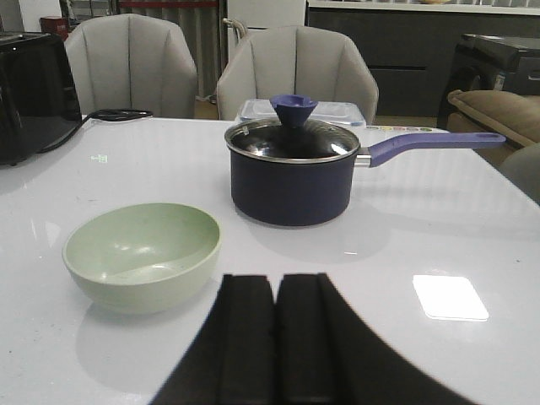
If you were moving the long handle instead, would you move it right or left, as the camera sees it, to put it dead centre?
Left.
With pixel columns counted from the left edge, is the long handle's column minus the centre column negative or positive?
Positive.
